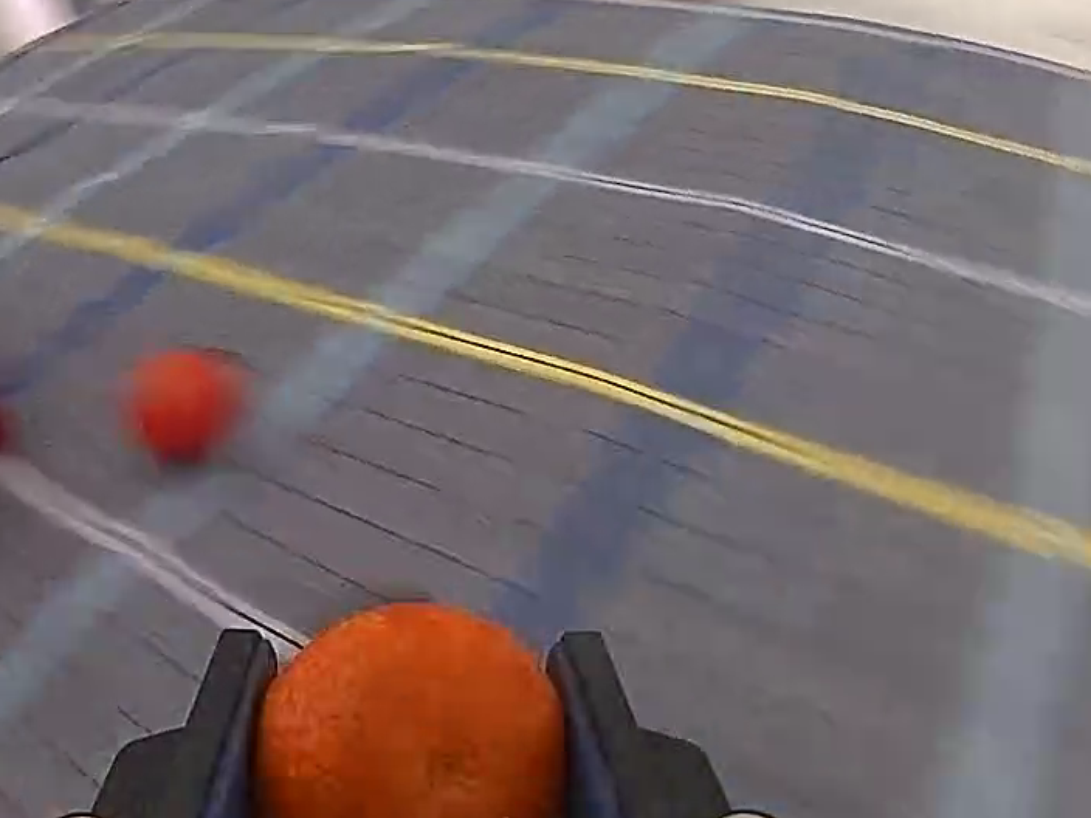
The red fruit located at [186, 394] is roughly 3 cm across.
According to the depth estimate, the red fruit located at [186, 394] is 26 cm from the camera.
